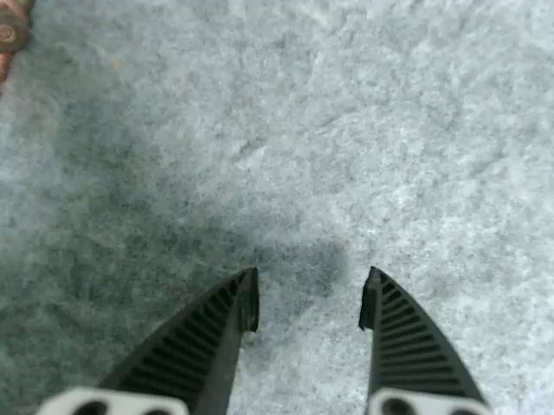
Question: Depth comparison between the surface at (368, 286) and the surface at (441, 33): which is farther?
Answer: the surface at (441, 33)

Question: How far is the surface at (495, 188) from me, looking through this camera? No need to be exact.
Answer: 14 centimetres

Question: Measure how far the surface at (411, 148) and the surface at (323, 145) are from each other. No need to be exact.
Answer: 3 centimetres

Question: depth from camera for the surface at (323, 145)
No need to be exact.
Answer: 14 centimetres

